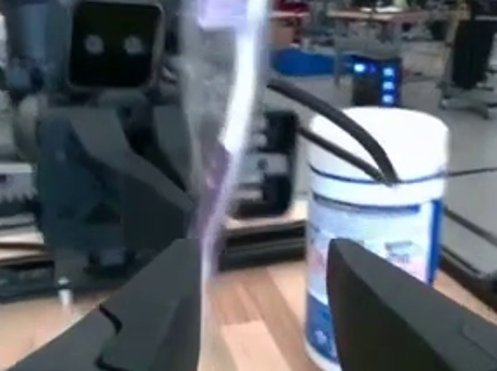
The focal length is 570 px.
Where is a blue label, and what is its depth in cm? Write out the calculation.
Location: (321, 344)
Opposite edges: (314, 296), (323, 358)
Size in pixels = √((323 - 314)² + (358 - 296)²) = 63 px
Actual size ≈ 5.4 cm
Depth = focal length × actual size / size in pixels = 570 × 5.4 / 63 = 48.9 cm
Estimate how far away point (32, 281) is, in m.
0.618
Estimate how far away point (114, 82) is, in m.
0.265
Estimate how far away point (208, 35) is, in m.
0.138
